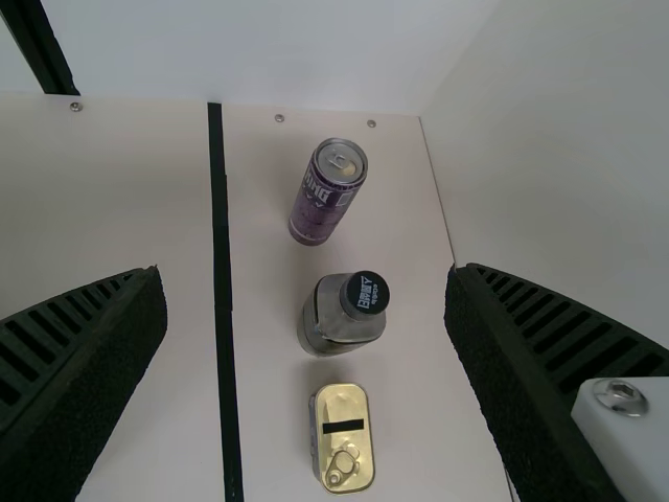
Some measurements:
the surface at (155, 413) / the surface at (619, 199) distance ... 479 millimeters
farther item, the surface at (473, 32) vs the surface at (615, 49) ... the surface at (473, 32)
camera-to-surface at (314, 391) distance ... 459 millimeters
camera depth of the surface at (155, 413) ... 411 millimeters
